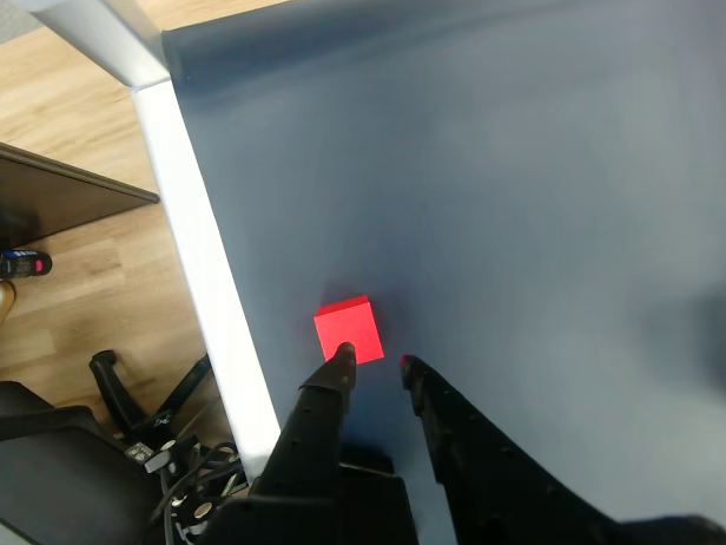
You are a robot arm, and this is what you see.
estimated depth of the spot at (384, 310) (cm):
21.7
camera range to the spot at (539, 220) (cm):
22.0
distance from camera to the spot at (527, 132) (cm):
21.5
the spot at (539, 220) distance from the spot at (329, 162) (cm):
16.0
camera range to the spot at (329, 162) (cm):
20.7
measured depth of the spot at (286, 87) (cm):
20.1
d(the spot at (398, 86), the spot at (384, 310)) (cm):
16.1
